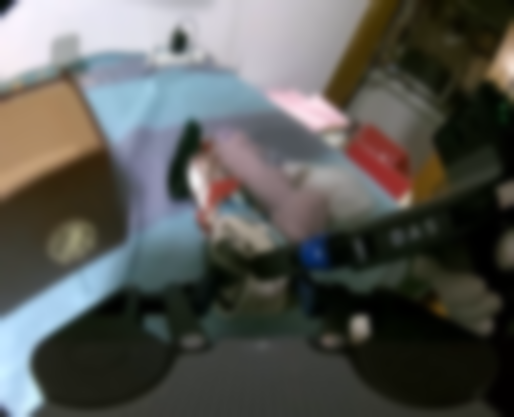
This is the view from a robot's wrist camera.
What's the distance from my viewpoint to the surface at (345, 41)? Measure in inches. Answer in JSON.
{"estimate_in": 42.9}
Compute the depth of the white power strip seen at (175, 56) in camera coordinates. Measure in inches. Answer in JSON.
{"estimate_in": 20.8}
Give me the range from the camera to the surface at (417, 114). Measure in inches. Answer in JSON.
{"estimate_in": 76.8}
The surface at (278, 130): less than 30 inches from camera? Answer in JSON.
{"estimate": true}
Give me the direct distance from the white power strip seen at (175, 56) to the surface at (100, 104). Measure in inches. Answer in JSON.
{"estimate_in": 12.4}
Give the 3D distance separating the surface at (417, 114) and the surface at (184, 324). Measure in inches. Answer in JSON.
{"estimate_in": 105.4}
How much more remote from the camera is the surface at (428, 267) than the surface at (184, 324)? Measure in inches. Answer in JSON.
{"estimate_in": 2.2}
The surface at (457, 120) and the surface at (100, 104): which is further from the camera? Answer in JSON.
{"estimate": "surface at (100, 104)"}
